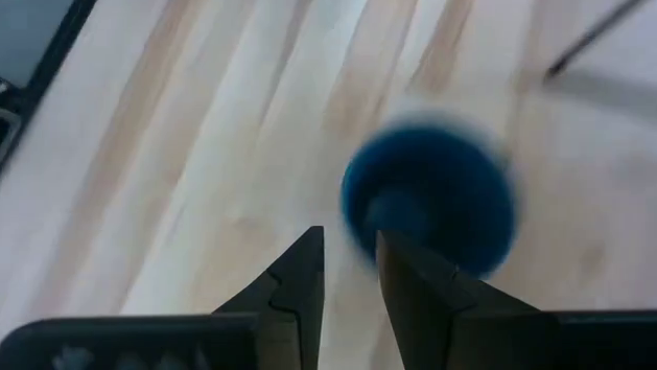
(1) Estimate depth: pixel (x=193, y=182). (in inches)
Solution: Roughly 10.4 in.
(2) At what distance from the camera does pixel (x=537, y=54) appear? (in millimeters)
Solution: Roughly 275 mm.
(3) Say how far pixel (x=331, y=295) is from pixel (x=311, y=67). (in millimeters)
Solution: Roughly 180 mm.
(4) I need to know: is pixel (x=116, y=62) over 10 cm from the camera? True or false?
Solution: True.
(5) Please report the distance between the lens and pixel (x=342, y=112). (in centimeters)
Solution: Roughly 27.1 cm.
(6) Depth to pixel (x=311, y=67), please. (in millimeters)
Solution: Roughly 281 mm.
